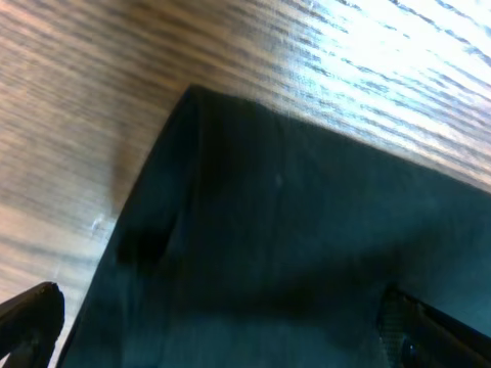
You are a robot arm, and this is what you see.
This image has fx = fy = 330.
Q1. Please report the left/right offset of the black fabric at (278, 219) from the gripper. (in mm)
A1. 19mm to the right

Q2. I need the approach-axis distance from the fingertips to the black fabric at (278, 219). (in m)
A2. 0.025m

